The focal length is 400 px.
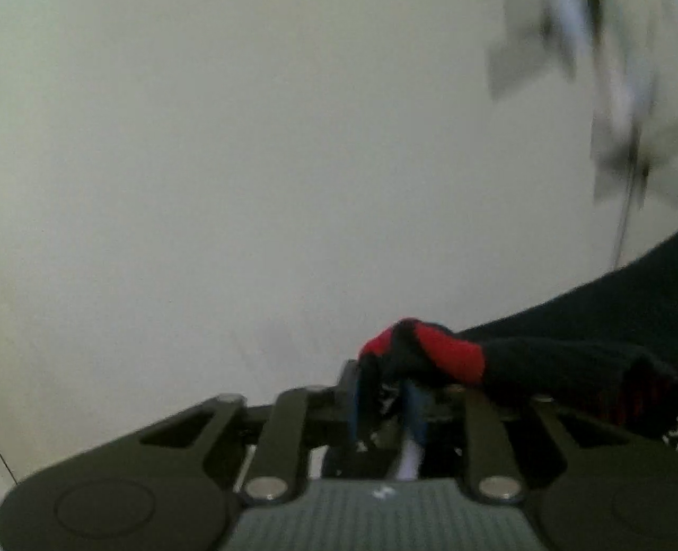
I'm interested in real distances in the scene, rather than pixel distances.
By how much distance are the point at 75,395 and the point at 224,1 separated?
0.47m

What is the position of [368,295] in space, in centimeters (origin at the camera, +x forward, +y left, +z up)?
(39.2, -2.9, -1.9)

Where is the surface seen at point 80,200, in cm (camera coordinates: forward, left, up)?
(34.7, 27.5, 7.8)

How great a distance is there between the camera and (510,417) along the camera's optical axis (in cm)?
8.4

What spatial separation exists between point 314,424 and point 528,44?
0.44 m

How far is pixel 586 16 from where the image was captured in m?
0.33

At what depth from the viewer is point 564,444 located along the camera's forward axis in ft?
0.21

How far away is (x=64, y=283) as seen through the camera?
0.36 metres

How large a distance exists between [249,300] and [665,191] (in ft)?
1.80

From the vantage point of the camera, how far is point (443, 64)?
34.8 cm

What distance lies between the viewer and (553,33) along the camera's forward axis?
1.123ft

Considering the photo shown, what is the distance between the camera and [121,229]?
1.174 feet

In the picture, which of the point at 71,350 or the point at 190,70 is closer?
the point at 190,70

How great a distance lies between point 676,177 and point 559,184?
0.23m

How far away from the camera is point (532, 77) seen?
1.164ft

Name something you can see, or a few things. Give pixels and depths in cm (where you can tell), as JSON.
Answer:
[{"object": "tabletop", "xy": [214, 177], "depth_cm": 35.7}, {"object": "garment", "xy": [638, 315]}]
